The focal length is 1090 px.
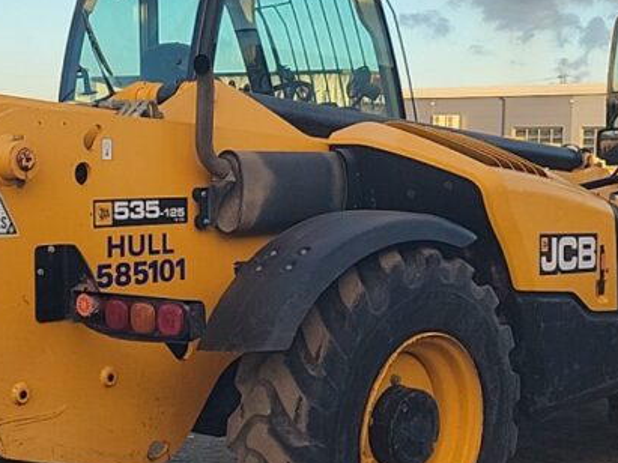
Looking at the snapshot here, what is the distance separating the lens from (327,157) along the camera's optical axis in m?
3.94

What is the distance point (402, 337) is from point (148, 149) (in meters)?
1.00

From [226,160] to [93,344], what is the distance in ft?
2.41

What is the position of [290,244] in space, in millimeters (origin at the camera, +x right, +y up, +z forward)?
(-57, -40, 3408)

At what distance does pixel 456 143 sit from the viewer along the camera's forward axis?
174 inches

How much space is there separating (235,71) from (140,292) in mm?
1035

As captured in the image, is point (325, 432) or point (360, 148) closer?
point (325, 432)

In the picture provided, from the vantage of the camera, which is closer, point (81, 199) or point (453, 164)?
point (81, 199)

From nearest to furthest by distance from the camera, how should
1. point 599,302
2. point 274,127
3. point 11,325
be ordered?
point 11,325 → point 274,127 → point 599,302

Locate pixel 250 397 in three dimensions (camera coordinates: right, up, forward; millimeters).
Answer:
(-177, -502, 3269)

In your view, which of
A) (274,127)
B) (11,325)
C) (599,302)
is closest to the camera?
(11,325)

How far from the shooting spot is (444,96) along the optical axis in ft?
159

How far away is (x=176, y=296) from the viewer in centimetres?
352

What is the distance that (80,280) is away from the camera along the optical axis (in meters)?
3.25

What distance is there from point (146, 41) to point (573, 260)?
1922mm

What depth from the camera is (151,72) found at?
13.5ft

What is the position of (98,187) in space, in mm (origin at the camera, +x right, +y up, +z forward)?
(-638, 134, 3268)

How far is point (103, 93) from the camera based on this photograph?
4.31m

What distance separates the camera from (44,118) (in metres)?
3.13

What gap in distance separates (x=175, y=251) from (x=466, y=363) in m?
1.09

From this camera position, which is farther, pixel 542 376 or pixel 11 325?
pixel 542 376

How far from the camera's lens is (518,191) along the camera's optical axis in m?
4.19

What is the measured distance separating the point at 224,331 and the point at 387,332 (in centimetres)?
54
